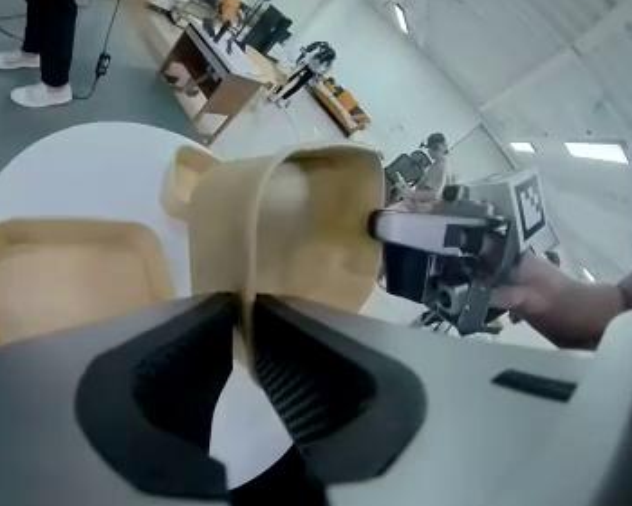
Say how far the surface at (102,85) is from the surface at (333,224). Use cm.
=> The direct distance between the surface at (102,85) and the surface at (333,224) works out to 159.8 cm.
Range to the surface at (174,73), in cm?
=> Seen from the camera, the surface at (174,73) lies at a depth of 167.6 cm.
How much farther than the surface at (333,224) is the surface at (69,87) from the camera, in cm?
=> Taking the surface at (333,224) as the reference, the surface at (69,87) is farther away by 53.1 cm.
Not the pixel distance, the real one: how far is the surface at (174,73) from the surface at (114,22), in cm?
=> The segment joining the surface at (174,73) and the surface at (114,22) has a length of 67.1 cm.
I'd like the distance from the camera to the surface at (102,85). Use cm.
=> The camera sees the surface at (102,85) at a depth of 96.8 cm.
